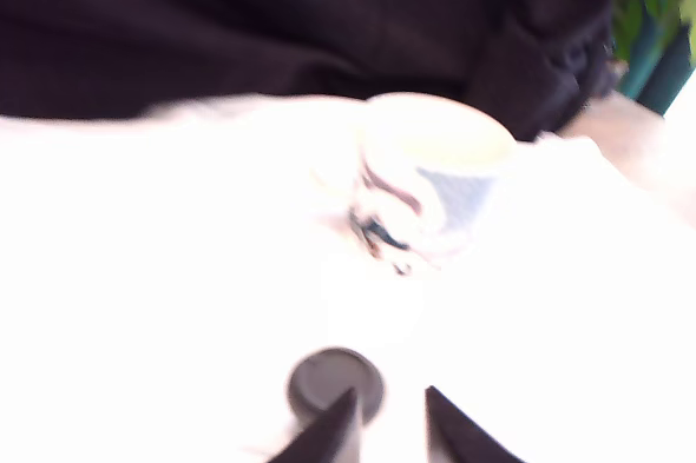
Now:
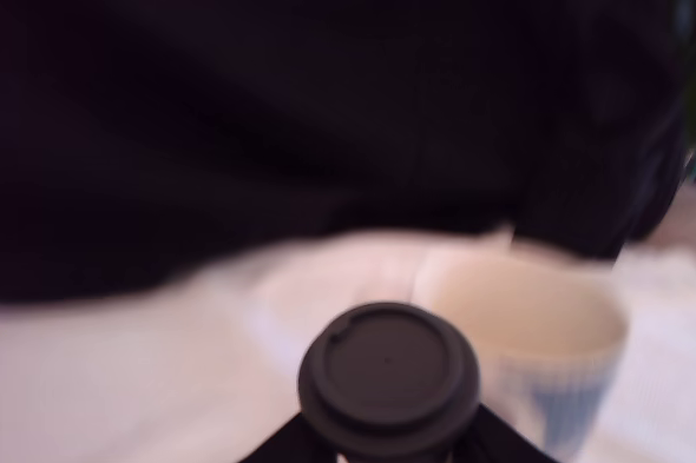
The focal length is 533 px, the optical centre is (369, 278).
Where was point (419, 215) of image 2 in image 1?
[371, 84]
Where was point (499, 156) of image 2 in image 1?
[447, 37]
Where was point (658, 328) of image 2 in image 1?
[548, 194]
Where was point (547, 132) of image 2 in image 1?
[492, 21]
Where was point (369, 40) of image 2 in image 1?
out of view
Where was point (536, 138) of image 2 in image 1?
[481, 25]
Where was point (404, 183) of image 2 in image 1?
[360, 51]
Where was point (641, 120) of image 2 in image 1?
[573, 20]
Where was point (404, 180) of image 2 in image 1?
[360, 48]
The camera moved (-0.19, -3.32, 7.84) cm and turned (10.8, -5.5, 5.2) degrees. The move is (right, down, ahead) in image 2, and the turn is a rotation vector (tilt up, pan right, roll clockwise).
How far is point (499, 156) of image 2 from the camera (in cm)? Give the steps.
In image 1: (447, 37)
Lens distortion: small
Corrected for the turn = (447, 37) rotated by (-10.8, 5.5, -5.2) degrees = (477, 139)
Disparity in x = 477 - 499 = -22 px
Pixels from centre = 477 - 369 = 108 px
Depth = (focal length * move right - pixels from centre * move ahead) / disparity = (533 * (-0.19) - 108 * 7.84) / (-22) = (-101.27 - 846.72) / (-22) = -947.99 / (-22) = 43.1 cm
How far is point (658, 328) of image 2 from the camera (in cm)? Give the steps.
In image 1: (548, 194)
Lens distortion: small
Corrected for the turn = (548, 194) rotated by (-10.8, 5.5, -5.2) degrees = (600, 275)
Disparity in x = 600 - 658 = -58 px
Pixels from centre = 600 - 369 = 231 px
Depth = (focal length * move right - pixels from centre * move ahead) / disparity = (533 * (-0.19) - 231 * 7.84) / (-58) = (-101.27 - 1811.04) / (-58) = -1912.31 / (-58) = 33.0 cm
